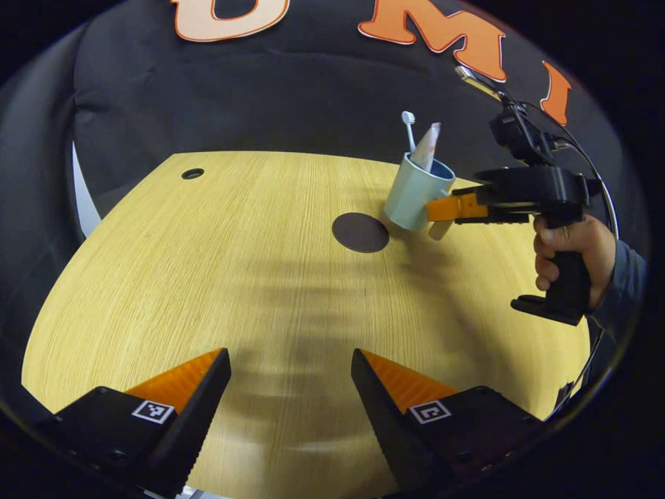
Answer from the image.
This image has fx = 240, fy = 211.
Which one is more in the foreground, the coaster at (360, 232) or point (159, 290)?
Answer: point (159, 290)
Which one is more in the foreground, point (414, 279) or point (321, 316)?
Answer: point (321, 316)
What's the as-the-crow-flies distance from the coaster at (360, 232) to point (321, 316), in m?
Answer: 0.176
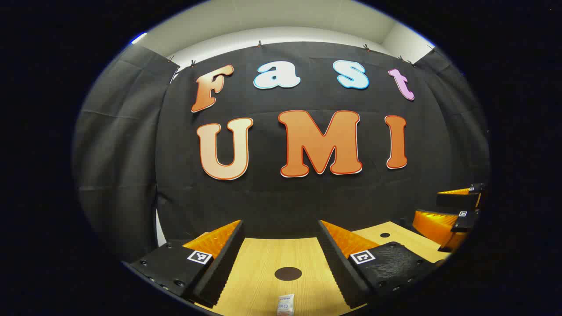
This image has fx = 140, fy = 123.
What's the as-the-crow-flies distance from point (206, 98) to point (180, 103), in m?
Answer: 0.197
